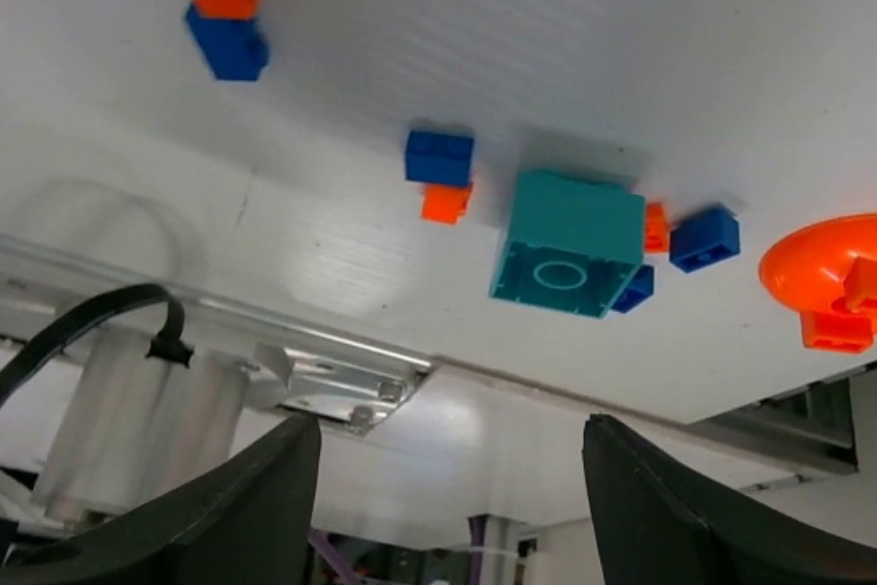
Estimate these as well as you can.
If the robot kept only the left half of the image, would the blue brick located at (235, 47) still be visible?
Yes.
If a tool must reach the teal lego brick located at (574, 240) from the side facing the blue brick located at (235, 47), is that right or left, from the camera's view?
Left.
